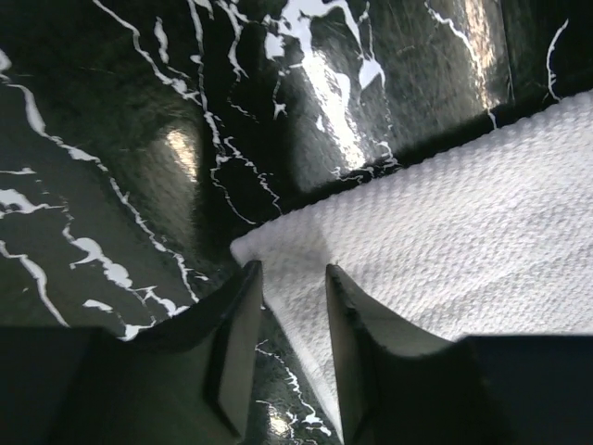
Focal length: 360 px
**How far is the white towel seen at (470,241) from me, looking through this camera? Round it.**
16 cm

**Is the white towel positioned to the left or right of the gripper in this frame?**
Right

